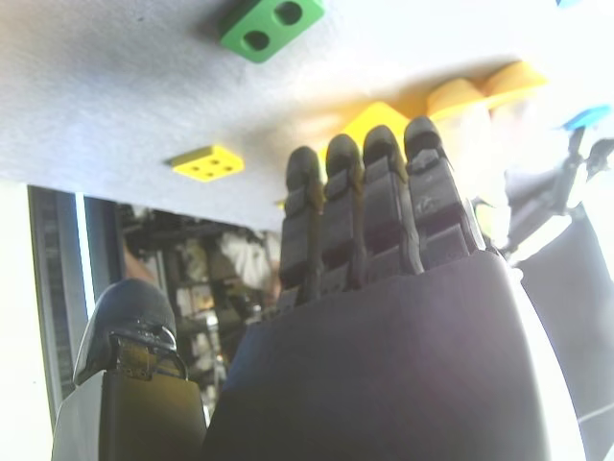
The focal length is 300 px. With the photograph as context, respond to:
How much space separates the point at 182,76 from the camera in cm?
16.3

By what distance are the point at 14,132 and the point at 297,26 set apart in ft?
0.608

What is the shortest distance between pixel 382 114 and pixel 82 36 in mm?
176

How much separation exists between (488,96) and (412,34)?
78mm

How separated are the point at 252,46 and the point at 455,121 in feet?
0.471

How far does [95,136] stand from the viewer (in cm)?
19.7

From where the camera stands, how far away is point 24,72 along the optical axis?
137 millimetres

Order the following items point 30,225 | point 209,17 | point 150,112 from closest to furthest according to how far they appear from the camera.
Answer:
point 209,17, point 150,112, point 30,225

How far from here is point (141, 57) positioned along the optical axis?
0.473 ft

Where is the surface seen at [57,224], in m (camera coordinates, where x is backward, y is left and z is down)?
(-0.397, 0.368, -0.012)

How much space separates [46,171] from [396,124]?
0.266 metres

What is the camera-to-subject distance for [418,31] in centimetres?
16.3

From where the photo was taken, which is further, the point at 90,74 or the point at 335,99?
the point at 335,99

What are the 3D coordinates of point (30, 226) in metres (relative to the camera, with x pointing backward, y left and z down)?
(-0.365, 0.375, -0.009)

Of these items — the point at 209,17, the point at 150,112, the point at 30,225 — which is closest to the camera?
the point at 209,17

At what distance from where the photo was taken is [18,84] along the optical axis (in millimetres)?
143

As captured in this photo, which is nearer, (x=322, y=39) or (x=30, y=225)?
(x=322, y=39)

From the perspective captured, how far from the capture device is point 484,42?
182 millimetres

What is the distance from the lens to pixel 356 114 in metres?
0.237

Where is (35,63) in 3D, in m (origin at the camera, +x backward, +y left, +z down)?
(-0.134, 0.137, -0.080)

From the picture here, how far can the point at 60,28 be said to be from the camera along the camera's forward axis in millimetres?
120

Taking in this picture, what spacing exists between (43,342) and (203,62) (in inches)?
16.38

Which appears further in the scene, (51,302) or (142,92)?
(51,302)
